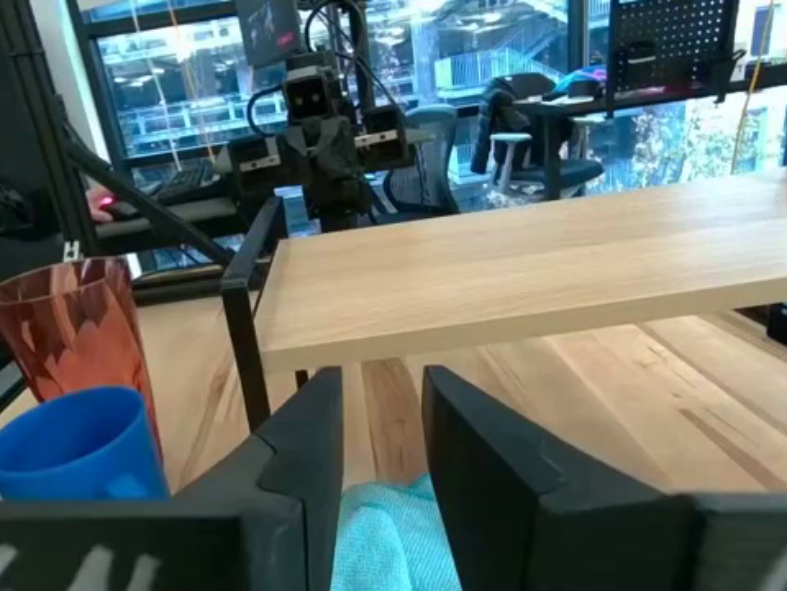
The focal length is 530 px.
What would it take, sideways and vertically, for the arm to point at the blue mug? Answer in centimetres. 13.5 left / 12.5 down
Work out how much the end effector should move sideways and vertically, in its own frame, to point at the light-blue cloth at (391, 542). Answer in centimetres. 1.4 right / 14.1 down
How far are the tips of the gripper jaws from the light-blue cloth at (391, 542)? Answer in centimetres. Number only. 17.3
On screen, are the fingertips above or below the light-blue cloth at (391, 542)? above
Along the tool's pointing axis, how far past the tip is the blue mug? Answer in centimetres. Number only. 13.3
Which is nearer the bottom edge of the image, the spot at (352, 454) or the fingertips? the spot at (352, 454)
